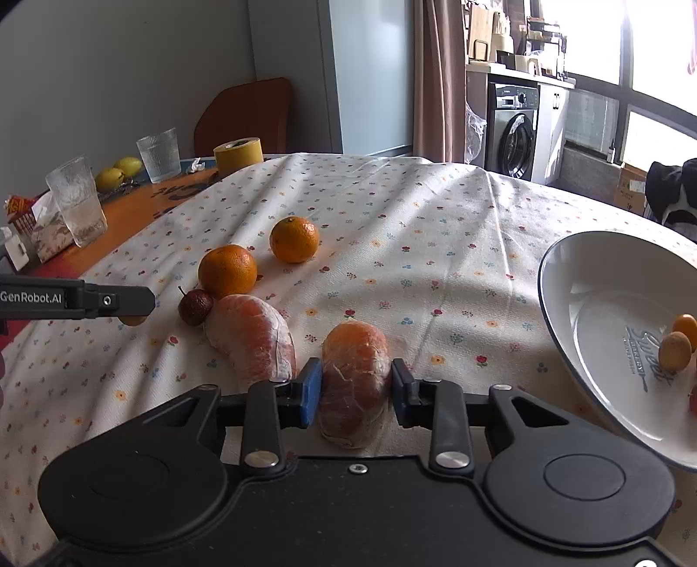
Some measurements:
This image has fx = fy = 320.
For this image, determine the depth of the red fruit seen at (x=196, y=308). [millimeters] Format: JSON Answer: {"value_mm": 200}
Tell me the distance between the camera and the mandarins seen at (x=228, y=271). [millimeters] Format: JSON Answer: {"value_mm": 212}
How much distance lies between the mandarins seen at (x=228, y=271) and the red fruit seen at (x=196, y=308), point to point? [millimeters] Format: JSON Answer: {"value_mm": 34}
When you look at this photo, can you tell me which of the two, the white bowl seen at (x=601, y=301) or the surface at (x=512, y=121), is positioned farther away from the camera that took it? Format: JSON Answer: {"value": "surface at (x=512, y=121)"}
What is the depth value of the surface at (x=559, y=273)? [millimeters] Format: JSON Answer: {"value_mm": 183}
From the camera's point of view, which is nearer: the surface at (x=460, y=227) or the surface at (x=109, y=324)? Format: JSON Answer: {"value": "surface at (x=109, y=324)"}
